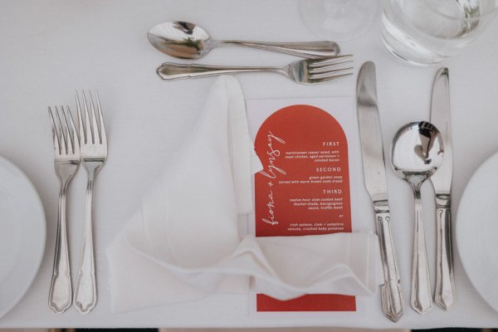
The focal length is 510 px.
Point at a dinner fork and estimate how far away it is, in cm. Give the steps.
Position in the image: (91, 166)
Endpoints: (85, 312), (90, 93)
Span in the image = sqrt((90 - 85)^2 + (312 - 93)^2) = 219 px
Actual span ≈ 20.4 cm
Distance = focal length * actual span / span in the image = 510 * 20.4 / 219 = 47.5 cm
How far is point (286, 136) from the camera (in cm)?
48.3
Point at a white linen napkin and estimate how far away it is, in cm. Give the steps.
Position in the image: (209, 231)
Endpoints: (139, 208), (376, 268)
Span in the image = sqrt((376 - 139)^2 + (268 - 208)^2) = 244 px
Actual span ≈ 20.6 cm
Distance = focal length * actual span / span in the image = 510 * 20.6 / 244 = 43.1 cm
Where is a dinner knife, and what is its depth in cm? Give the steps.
Position in the image: (378, 186)
Endpoints: (363, 64), (396, 320)
Span in the image = sqrt((396 - 363)^2 + (320 - 64)^2) = 258 px
Actual span ≈ 23.6 cm
Distance = focal length * actual span / span in the image = 510 * 23.6 / 258 = 46.7 cm
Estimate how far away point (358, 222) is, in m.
0.46
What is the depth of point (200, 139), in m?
0.46
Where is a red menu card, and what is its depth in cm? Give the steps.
Position in the image: (303, 189)
Endpoints: (300, 104), (306, 310)
Span in the image = sqrt((306 - 300)^2 + (310 - 104)^2) = 206 px
Actual span ≈ 18.9 cm
Distance = focal length * actual span / span in the image = 510 * 18.9 / 206 = 46.8 cm
